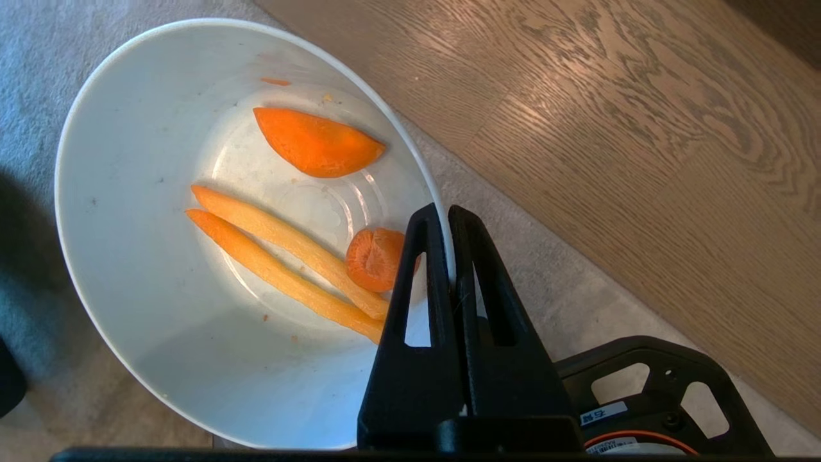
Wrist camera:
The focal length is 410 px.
<question>The white dish is how far from the camera? I need it in m. Roughly is fine. Number only.</question>
<answer>0.14</answer>
<question>teleop here, will the scraps fit between the pads at 0.05m open?</question>
<answer>yes</answer>
<question>If you measured straight from the white dish to the scraps with a ruler, what would you get? I need it in m. Roughly is fine. Number only.</question>
<answer>0.07</answer>
<question>Please estimate the real-world length of the scraps, taking its longest visible dimension. I need it in m. Roughly is fine. Number only.</question>
<answer>0.04</answer>
